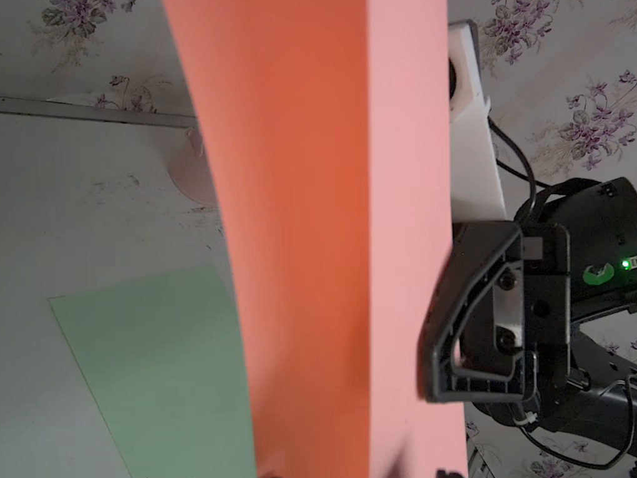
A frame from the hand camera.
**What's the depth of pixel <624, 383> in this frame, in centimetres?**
26.6 cm.

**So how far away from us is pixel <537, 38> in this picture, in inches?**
26.2 in.

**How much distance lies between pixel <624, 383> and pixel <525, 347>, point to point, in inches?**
6.5 in.

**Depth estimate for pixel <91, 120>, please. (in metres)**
0.636 m.

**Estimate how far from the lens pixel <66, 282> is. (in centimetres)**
48.6 cm.

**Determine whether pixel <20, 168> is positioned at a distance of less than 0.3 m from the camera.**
No.

